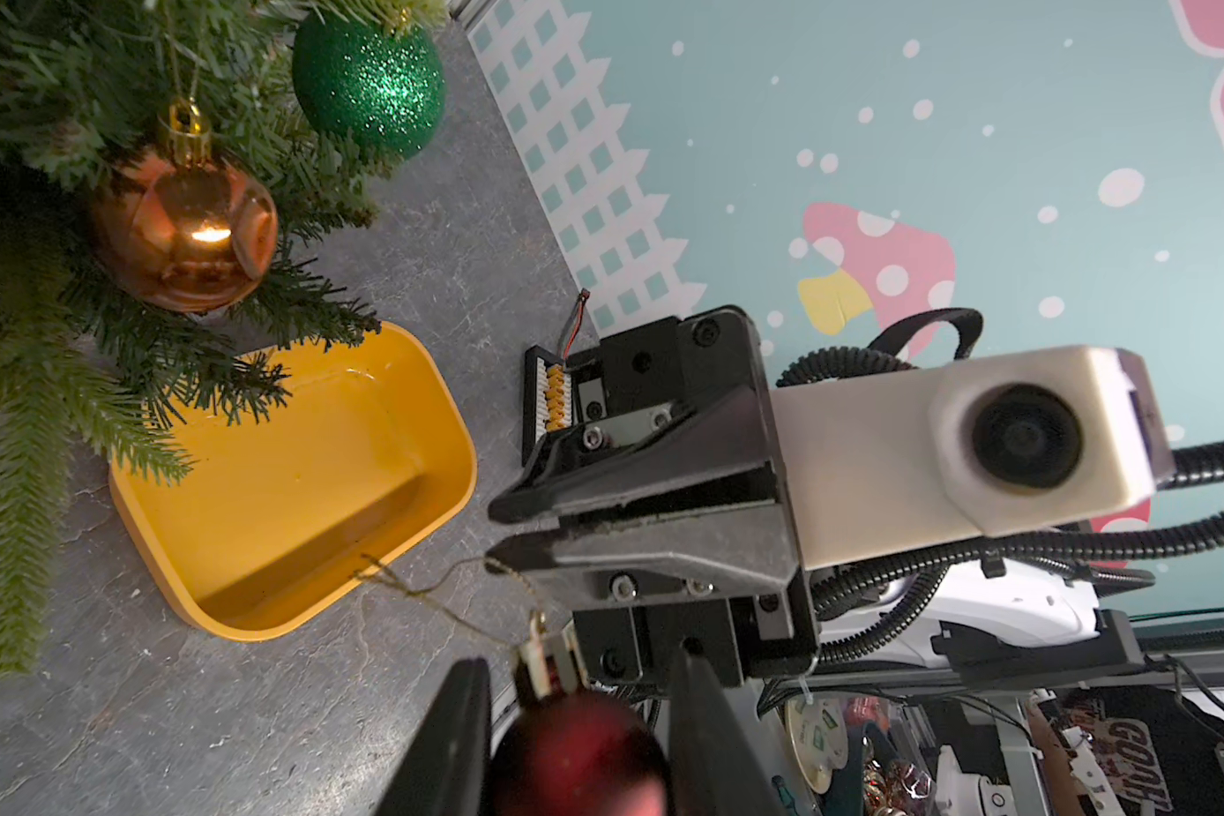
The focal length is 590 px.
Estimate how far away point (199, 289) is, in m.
0.165
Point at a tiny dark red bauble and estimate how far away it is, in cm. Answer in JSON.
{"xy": [579, 781], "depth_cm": 7.9}
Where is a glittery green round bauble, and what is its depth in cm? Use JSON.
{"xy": [368, 75], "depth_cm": 21.1}
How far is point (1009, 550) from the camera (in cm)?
14.8
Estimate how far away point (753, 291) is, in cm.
75.2
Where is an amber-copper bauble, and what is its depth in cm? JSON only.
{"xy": [186, 219], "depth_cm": 15.4}
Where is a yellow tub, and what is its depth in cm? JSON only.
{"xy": [321, 487], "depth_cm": 48.3}
